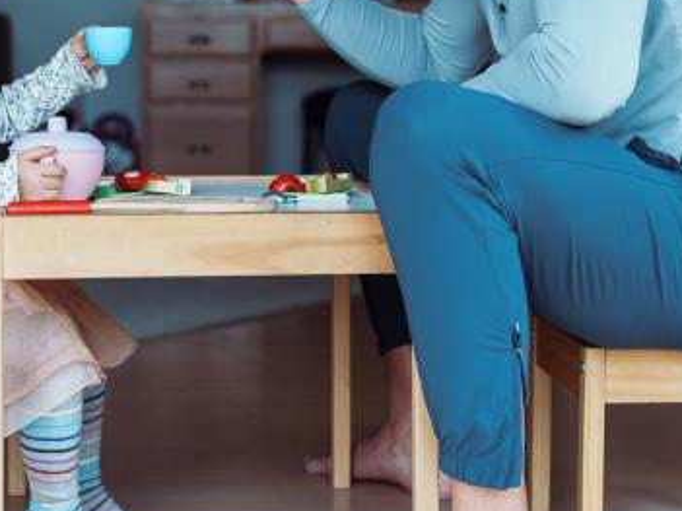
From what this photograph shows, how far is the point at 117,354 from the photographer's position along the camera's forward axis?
6.83 ft

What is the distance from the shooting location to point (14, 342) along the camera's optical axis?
1849 mm

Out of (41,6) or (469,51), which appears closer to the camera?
(469,51)

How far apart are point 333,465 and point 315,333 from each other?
55.4 inches

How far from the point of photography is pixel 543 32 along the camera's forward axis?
1.70 m

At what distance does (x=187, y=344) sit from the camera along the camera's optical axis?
3627 mm

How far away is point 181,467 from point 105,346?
0.47 metres

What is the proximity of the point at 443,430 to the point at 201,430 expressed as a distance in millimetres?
1135

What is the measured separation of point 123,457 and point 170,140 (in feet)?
10.8

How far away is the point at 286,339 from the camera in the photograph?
3712mm

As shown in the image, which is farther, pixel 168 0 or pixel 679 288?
pixel 168 0

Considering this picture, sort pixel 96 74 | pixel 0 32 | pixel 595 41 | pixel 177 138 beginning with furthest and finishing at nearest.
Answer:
pixel 177 138
pixel 0 32
pixel 96 74
pixel 595 41

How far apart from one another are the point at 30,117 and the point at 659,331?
34.2 inches

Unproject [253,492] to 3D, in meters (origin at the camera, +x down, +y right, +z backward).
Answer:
(0.33, -0.12, -2.35)

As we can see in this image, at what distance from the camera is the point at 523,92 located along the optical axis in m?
1.71

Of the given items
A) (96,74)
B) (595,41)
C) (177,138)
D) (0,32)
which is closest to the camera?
(595,41)

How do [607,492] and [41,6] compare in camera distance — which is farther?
[41,6]

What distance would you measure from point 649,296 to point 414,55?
0.59 m

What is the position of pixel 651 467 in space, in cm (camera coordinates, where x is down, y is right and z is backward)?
(32, 47, -254)

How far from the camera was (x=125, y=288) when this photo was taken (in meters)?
4.52

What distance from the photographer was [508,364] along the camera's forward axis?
166cm

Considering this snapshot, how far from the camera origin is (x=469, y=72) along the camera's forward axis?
89.0 inches

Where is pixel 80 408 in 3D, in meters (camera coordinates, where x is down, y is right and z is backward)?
(0.17, -0.29, -1.86)
